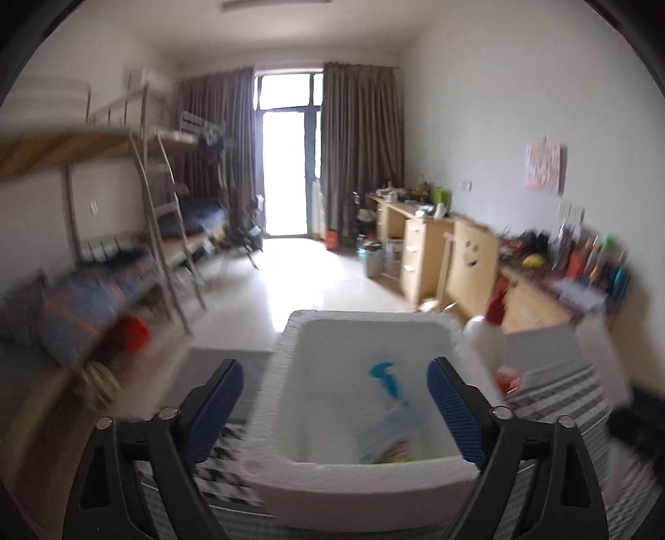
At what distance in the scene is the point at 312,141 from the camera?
3227 mm

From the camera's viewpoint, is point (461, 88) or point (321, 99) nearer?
point (461, 88)

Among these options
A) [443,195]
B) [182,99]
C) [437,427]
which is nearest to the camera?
[437,427]

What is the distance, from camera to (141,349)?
4.571 ft

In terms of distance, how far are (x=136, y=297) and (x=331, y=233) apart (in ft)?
8.21

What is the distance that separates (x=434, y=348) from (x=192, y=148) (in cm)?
302.0

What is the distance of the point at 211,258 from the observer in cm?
300.2

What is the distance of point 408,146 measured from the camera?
9.908 ft

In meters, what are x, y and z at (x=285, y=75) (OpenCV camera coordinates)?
(-0.715, -3.131, 2.718)

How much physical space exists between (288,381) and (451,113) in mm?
2701

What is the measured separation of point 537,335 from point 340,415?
51.8 cm

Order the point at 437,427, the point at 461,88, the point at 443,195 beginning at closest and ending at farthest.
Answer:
the point at 437,427, the point at 461,88, the point at 443,195

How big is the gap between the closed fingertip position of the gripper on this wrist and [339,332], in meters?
0.12

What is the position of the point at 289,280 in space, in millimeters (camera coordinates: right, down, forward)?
(-440, -86, 2499)

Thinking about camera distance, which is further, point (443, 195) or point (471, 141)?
point (443, 195)

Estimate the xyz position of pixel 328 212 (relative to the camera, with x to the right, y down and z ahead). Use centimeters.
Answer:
(-8.0, -107.6, 349.8)

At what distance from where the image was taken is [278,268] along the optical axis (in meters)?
2.76

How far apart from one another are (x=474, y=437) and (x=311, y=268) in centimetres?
274.4

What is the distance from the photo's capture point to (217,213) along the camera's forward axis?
289.6 cm

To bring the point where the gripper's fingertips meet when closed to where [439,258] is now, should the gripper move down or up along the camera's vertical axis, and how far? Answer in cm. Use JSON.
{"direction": "up", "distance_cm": 26.1}

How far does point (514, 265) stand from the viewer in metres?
0.89

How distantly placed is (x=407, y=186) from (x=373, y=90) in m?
1.55

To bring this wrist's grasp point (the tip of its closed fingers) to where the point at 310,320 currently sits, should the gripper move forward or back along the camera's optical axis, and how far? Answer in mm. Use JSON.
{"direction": "forward", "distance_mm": 109}

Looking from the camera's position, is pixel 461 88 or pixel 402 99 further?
pixel 402 99

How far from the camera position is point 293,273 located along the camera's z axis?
2641 millimetres

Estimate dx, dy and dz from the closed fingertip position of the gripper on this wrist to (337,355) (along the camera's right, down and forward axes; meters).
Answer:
(0.003, 0.032, 0.122)

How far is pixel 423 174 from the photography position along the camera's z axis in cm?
272.3
